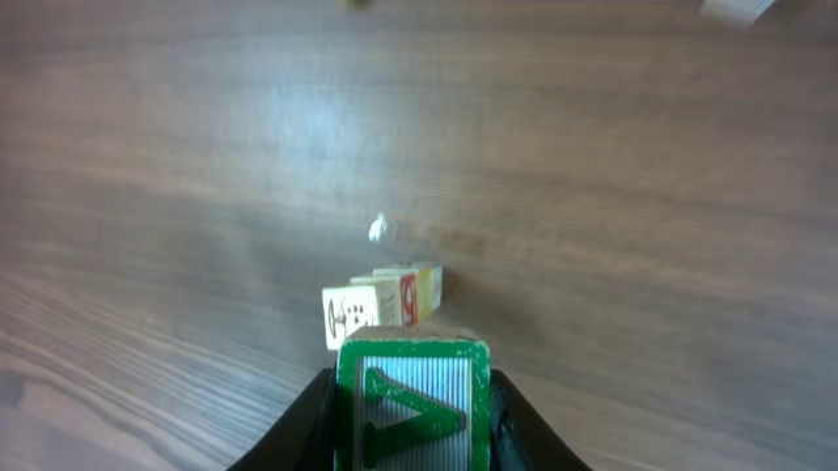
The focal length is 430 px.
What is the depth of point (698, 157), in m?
0.264
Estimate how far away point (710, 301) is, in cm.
26.3
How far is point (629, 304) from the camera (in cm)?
27.8
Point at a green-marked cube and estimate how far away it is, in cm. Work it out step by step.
Pixel: (414, 370)
Endpoints: (337, 398), (489, 398)
Apparent size = 489 − 337 = 152 px
Physical size ≈ 2.9 cm
Depth = focal length × physical size / apparent size = 430 × 2.9 / 152 = 8.2 cm
